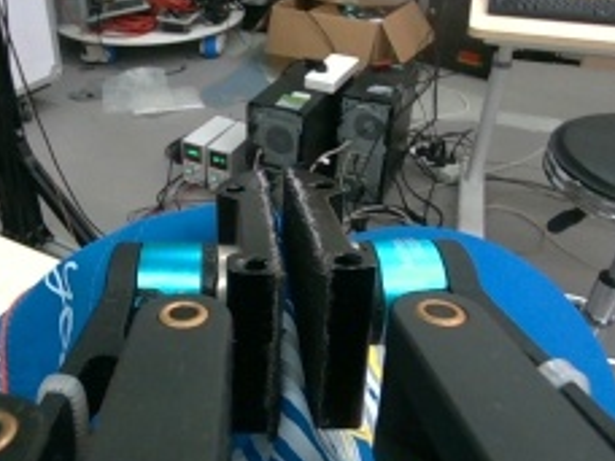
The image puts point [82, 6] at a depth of 2.63 m.
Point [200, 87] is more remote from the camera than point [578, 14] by 1.26 m.
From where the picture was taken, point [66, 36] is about 2.62 m away.
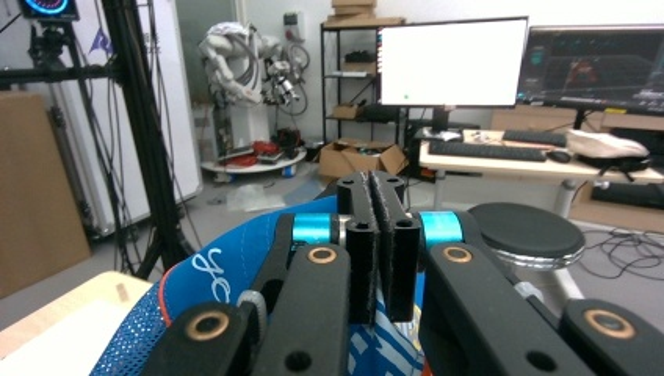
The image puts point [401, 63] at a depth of 1.54 m.
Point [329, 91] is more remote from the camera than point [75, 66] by 2.25 m.
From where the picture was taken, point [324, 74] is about 3.02 m away.
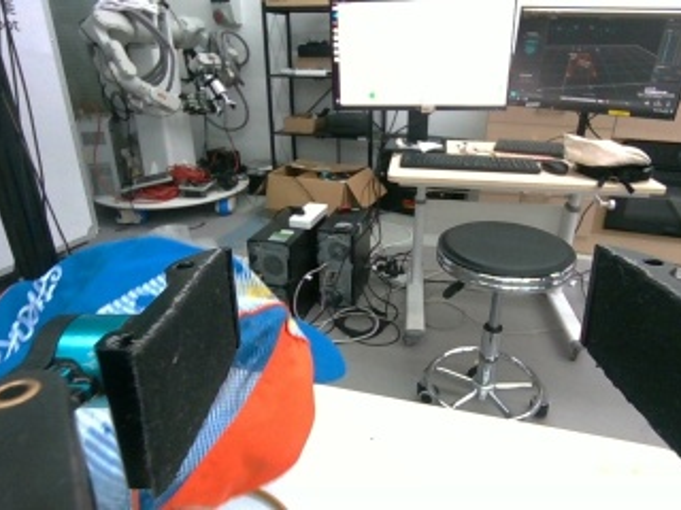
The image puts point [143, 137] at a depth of 2.96 m.
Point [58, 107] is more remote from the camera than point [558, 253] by 1.12 m.
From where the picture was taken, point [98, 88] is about 2.87 m away.
